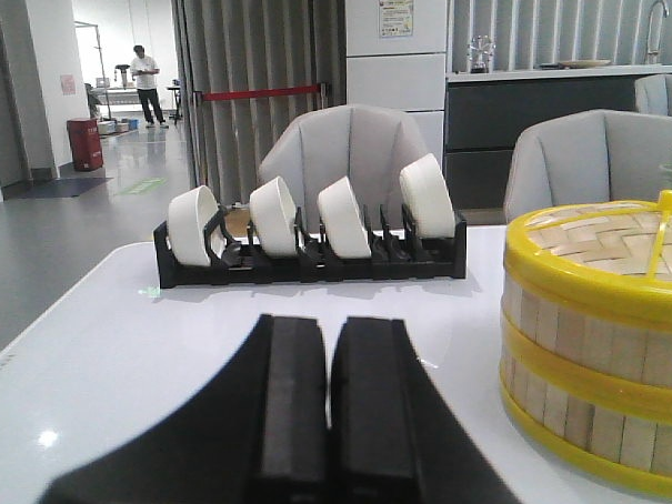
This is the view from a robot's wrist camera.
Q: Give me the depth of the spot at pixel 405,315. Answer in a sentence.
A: The camera is separated from the spot at pixel 405,315 by 62.3 centimetres.
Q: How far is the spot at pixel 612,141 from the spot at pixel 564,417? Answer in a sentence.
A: The spot at pixel 612,141 and the spot at pixel 564,417 sit about 87.8 centimetres from each other.
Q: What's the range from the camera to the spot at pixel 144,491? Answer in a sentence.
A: Seen from the camera, the spot at pixel 144,491 lies at a depth of 6.9 centimetres.
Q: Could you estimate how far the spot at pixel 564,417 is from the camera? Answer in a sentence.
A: Judging by eye, the spot at pixel 564,417 is 38.4 centimetres from the camera.
